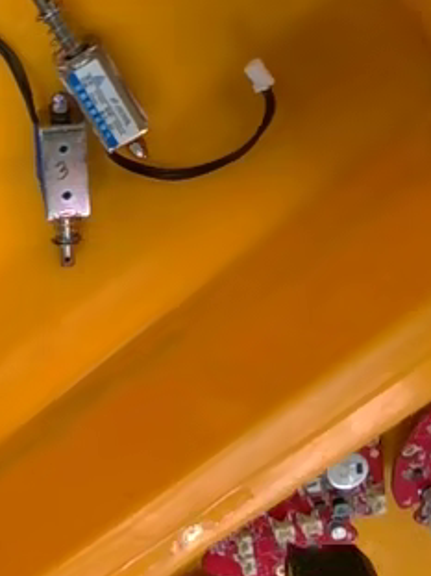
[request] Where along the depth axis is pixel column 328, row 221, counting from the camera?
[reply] 24 centimeters.
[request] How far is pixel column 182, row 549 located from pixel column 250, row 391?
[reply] 5 centimeters.
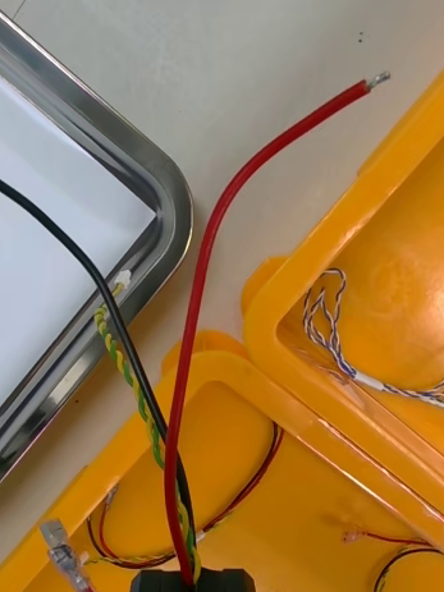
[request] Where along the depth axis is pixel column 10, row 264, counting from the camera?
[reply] 27 centimeters.
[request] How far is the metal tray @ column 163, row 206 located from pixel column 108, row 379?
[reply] 11 centimeters.
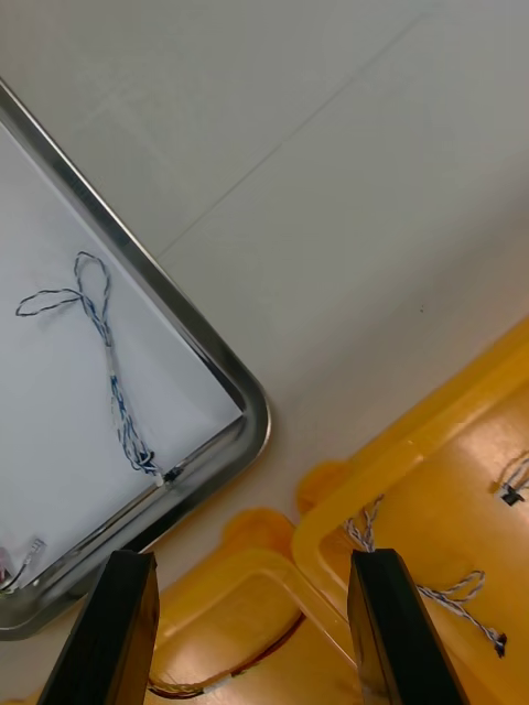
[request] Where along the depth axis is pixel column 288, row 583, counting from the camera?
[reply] 24 centimeters.
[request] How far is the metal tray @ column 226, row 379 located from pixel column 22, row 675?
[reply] 28 centimeters.
